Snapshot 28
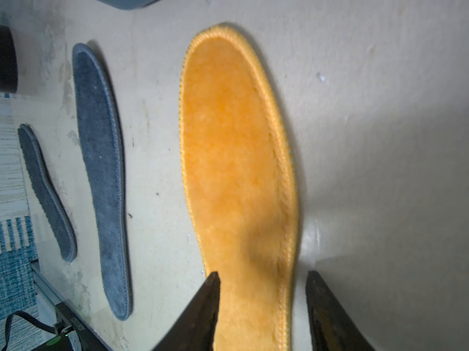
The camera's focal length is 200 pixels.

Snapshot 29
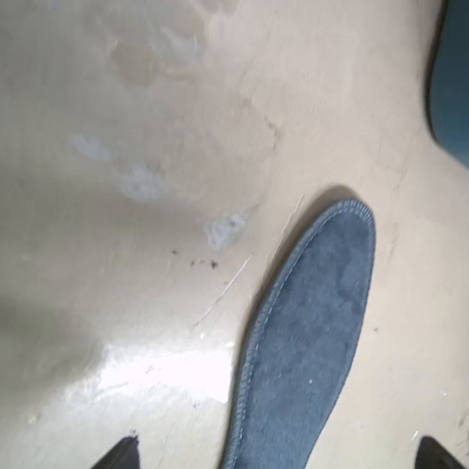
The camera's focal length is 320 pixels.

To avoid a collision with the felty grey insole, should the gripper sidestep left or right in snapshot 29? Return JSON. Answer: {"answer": "left"}
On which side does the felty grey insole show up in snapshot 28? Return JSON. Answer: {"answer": "left"}
